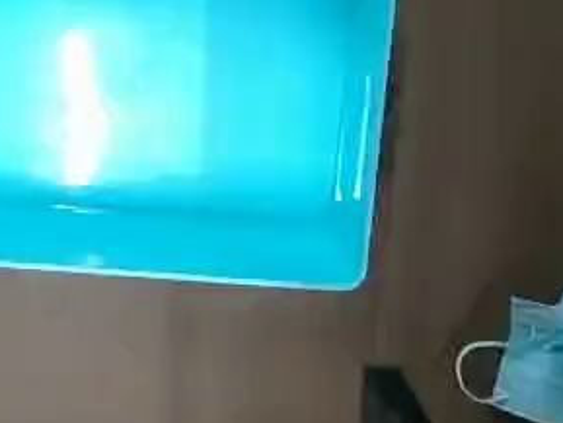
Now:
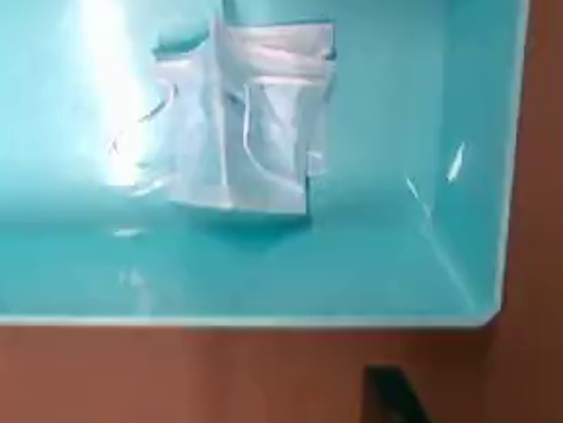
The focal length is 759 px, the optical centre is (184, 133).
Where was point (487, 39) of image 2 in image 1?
[370, 69]
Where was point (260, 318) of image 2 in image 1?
[177, 275]
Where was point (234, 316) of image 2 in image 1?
[157, 272]
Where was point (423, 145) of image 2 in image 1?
[325, 159]
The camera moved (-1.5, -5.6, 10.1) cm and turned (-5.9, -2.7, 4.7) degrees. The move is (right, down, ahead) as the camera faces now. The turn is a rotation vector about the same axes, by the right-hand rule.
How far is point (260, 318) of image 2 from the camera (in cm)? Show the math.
Match in image 1: (177, 275)
Lens distortion: small
With the camera's turn undone = (177, 275) rotated by (5.9, 2.7, -4.7) degrees = (221, 194)
Parallax in y = 194 - 318 = -124 px
Pixels from centre = 194 - 133 = 61 px
Depth = (focal length * move down - pixels from centre * move ahead) / parallax = (759 * (-5.6) - 61 * 10.1) / (-124) = (-4250.4 - 616.1) / (-124) = -4866.5 / (-124) = 39.2 cm
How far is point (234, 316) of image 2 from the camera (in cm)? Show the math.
Match in image 1: (157, 272)
Lens distortion: small
With the camera's turn undone = (157, 272) rotated by (5.9, 2.7, -4.7) degrees = (201, 193)
Parallax in y = 193 - 316 = -123 px
Pixels from centre = 193 - 133 = 60 px
Depth = (focal length * move down - pixels from centre * move ahead) / parallax = (759 * (-5.6) - 60 * 10.1) / (-123) = (-4250.4 - 606) / (-123) = -4856.4 / (-123) = 39.5 cm
